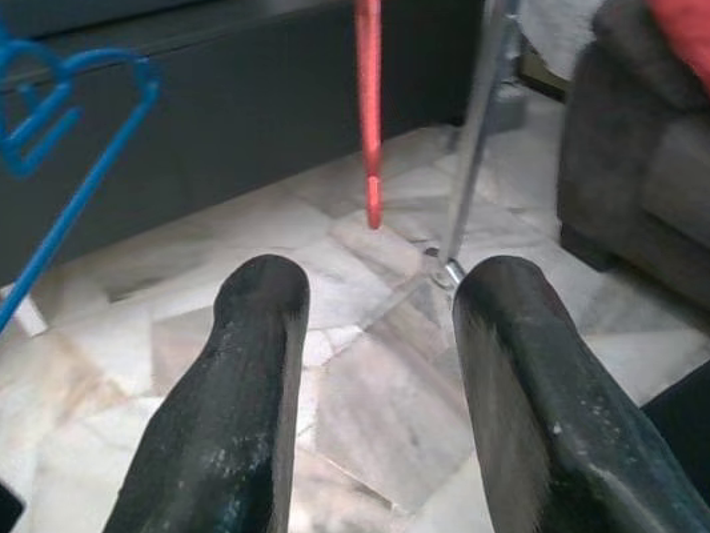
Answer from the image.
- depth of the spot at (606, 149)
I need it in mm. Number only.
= 948
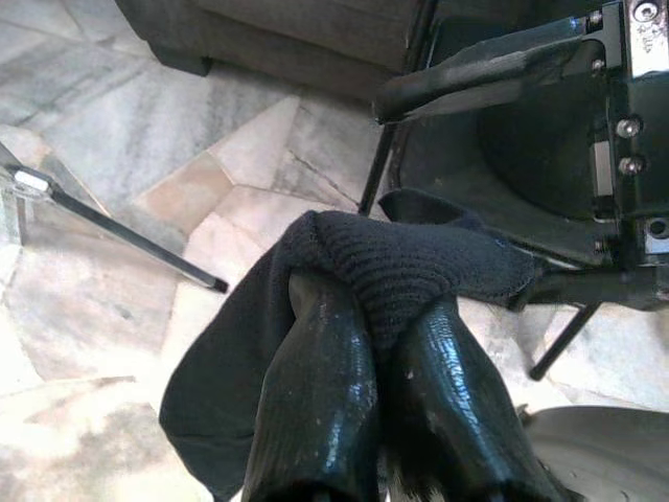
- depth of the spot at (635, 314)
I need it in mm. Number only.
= 800
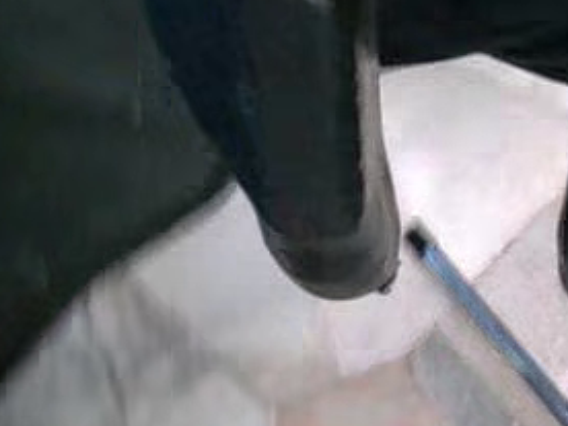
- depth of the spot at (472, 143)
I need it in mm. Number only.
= 802
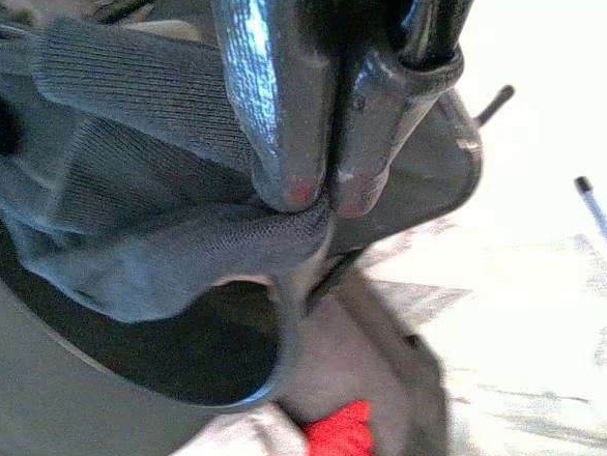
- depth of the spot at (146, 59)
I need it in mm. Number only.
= 89
